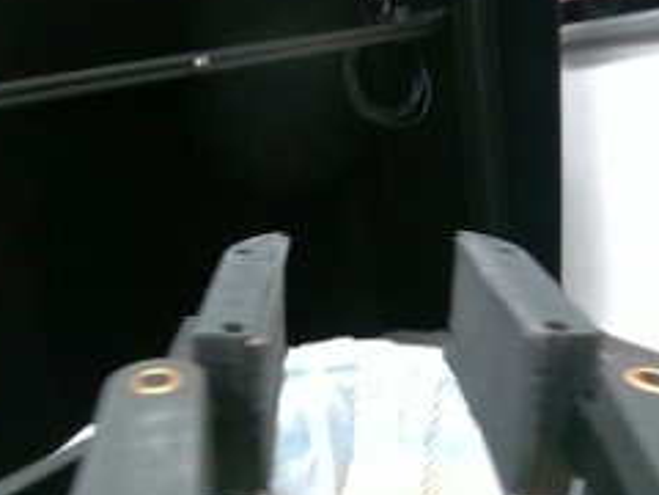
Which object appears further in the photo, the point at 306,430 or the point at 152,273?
the point at 152,273

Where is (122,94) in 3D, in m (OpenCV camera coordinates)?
(-0.412, -0.303, 1.174)

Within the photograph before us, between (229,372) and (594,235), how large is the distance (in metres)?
1.807

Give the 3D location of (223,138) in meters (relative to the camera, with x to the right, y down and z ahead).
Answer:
(-0.233, -0.239, 1.309)

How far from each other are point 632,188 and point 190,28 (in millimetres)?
1172

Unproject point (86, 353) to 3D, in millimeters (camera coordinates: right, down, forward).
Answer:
(-516, 225, 1258)

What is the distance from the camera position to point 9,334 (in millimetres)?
1168

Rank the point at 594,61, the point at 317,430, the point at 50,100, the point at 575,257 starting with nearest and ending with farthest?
the point at 317,430
the point at 50,100
the point at 594,61
the point at 575,257

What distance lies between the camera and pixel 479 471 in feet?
0.801

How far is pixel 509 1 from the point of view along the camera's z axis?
1.384 m

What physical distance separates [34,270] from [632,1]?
145.6 cm

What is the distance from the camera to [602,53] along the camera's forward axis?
59.36 inches

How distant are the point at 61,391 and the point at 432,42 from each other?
46.91 inches

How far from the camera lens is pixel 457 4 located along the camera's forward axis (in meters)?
1.428

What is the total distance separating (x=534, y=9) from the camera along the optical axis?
4.441 feet

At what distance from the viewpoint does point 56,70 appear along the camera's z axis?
3.615ft

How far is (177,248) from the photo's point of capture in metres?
1.309

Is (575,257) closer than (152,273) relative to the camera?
No

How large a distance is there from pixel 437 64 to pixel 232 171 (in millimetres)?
604

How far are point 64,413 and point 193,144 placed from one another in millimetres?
638

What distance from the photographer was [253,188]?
1.375m

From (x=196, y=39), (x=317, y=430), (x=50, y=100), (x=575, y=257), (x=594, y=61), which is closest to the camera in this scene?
(x=317, y=430)

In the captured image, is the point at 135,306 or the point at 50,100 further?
the point at 135,306
